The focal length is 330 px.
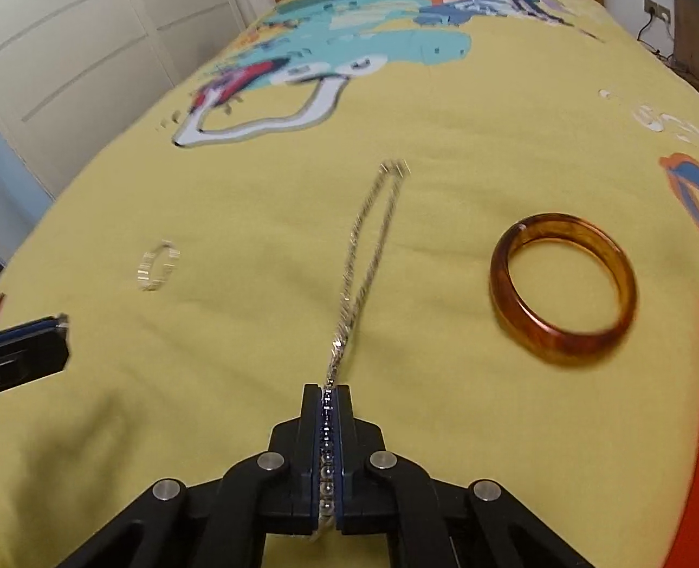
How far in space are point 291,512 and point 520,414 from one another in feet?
0.293

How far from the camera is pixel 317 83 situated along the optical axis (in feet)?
1.088

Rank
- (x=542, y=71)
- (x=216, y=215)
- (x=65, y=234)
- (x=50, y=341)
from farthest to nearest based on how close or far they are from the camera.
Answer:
(x=65, y=234) > (x=542, y=71) > (x=216, y=215) > (x=50, y=341)

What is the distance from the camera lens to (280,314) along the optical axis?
0.525ft

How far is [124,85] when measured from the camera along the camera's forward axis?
0.865m

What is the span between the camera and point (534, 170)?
0.175 metres

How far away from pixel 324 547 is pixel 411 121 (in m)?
0.267

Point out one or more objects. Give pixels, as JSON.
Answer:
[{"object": "amber bangle", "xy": [562, 346]}, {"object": "twisted silver hoop", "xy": [145, 275]}, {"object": "silver chain", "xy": [361, 264]}]

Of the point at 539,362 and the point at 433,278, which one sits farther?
the point at 433,278

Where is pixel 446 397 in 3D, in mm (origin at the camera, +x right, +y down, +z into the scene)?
(38, 42, 118)

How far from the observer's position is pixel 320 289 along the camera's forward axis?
0.162 metres

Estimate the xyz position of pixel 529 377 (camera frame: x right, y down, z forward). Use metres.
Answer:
(0.071, 0.035, 0.113)

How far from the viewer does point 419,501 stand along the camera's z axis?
0.063 metres

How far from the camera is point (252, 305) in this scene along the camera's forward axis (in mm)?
167

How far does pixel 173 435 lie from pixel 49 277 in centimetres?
31.7

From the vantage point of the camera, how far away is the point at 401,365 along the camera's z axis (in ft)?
0.429

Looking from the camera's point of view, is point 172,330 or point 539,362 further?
point 172,330

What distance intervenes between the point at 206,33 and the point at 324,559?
5.988 ft
